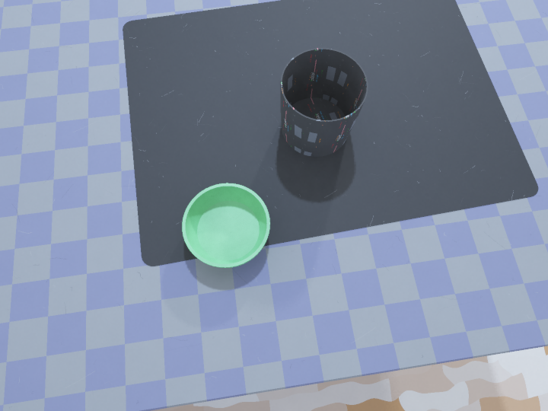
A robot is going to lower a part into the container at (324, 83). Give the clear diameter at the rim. 100mm
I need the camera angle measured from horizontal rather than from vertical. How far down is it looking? 71°
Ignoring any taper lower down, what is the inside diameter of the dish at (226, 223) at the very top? 98mm
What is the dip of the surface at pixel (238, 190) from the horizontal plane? 75°
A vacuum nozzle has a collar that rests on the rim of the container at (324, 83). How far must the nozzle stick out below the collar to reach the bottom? 95mm
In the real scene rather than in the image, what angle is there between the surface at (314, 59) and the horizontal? 89°
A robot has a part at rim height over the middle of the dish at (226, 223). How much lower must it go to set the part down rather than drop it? 27mm
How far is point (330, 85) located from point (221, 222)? 238mm
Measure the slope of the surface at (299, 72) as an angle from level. 88°
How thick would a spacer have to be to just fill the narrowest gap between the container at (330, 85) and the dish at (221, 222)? 90mm
